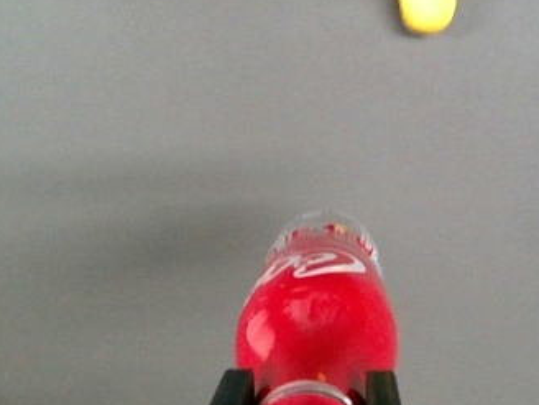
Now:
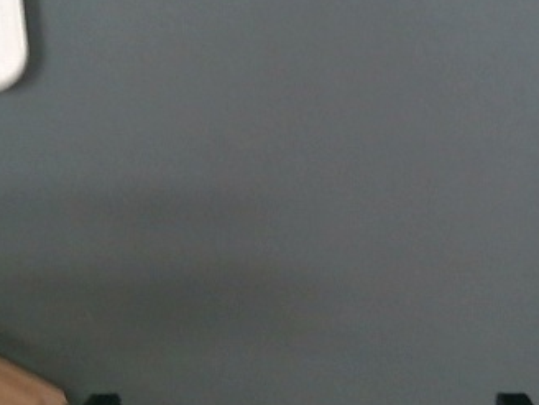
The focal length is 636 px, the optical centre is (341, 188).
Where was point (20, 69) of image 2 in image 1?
out of view
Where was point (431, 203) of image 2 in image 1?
hidden
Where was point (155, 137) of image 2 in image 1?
[49, 226]
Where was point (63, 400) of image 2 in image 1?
out of view
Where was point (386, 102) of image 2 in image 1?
[247, 188]
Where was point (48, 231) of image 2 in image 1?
out of view
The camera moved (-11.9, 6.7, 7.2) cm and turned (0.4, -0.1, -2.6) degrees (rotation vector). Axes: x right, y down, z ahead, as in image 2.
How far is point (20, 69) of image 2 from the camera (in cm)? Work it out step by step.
Match in image 1: out of view, so can't triangulate
Estimated depth ~ 48.9 cm
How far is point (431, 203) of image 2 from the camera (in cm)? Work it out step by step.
Match in image 1: hidden, so can't triangulate
Estimated depth ~ 51.8 cm
